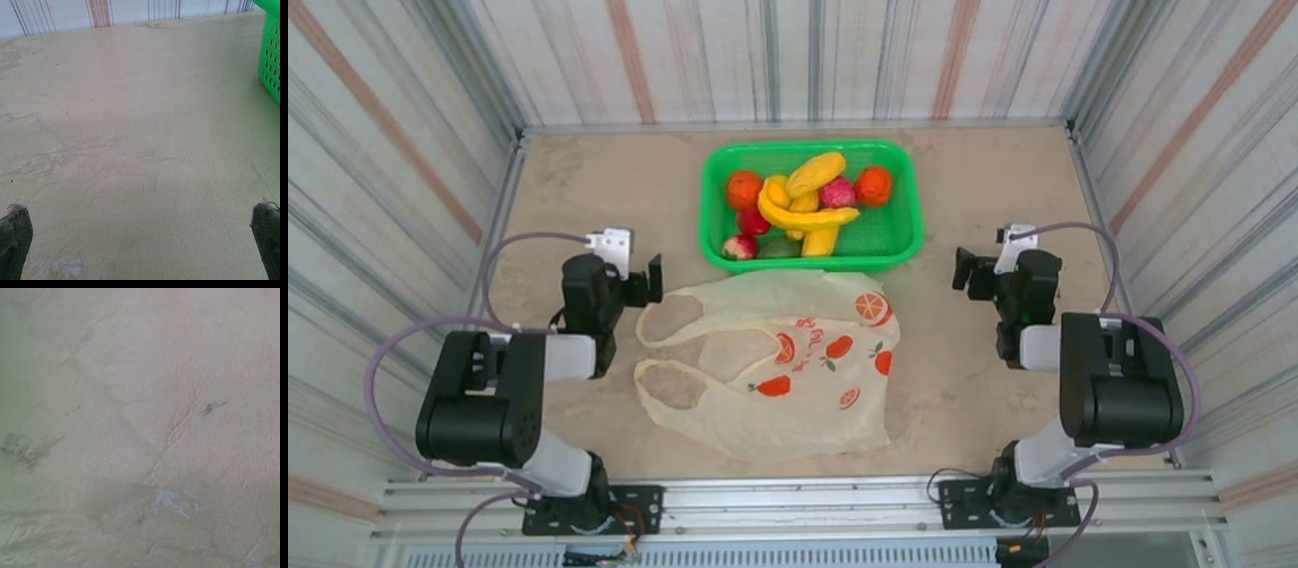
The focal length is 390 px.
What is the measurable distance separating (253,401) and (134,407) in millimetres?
64

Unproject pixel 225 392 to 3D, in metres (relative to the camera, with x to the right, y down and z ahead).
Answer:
(0.046, -0.020, 0.210)

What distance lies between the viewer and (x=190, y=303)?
0.861ft

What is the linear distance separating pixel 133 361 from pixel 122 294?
7.3cm

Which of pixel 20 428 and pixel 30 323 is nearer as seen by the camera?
pixel 20 428

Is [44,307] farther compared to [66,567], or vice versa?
[44,307]

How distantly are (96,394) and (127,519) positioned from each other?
0.264ft

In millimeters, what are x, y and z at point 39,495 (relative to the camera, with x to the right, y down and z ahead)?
(-48, 32, 187)

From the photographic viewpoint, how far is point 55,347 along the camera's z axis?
9.99 inches

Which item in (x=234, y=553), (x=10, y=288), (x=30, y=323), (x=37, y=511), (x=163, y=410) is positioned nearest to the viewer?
(x=234, y=553)

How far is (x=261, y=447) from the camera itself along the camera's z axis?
0.184m

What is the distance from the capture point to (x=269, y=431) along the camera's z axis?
189 millimetres

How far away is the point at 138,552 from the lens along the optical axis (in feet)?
0.534

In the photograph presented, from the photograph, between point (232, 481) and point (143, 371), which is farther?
point (143, 371)

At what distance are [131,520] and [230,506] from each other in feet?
0.143

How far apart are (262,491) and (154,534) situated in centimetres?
5.1

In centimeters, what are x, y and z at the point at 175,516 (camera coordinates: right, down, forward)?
(1.6, 3.8, 17.0)

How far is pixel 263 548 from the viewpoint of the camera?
155mm

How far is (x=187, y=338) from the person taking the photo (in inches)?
9.48

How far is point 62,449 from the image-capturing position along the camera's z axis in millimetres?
202

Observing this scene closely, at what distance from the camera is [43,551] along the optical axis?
0.170 metres

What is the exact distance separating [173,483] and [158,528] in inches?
0.88

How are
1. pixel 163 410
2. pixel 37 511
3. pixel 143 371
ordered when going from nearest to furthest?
pixel 37 511 → pixel 163 410 → pixel 143 371
